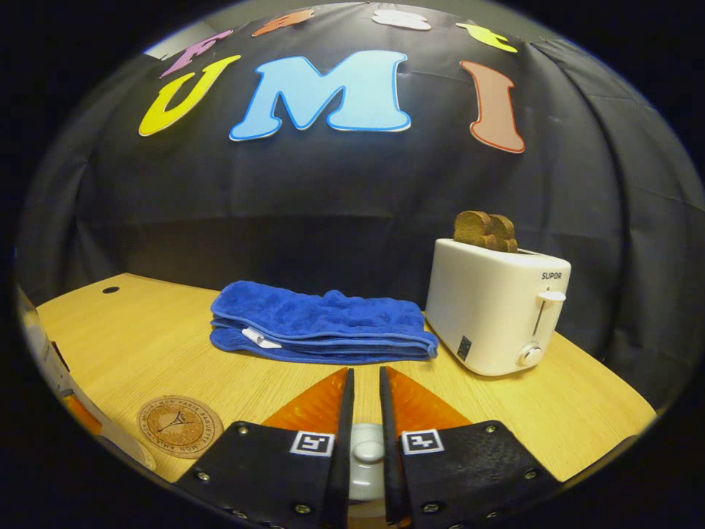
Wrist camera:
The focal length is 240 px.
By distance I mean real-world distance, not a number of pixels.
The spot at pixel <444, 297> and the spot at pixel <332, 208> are 10.2 in apart.
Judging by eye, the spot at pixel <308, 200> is 16.2 in from the camera.
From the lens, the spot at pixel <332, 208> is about 16.3 in away.
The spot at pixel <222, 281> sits 18.3 in from the camera.
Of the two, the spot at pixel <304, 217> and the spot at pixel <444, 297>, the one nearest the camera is the spot at pixel <444, 297>.
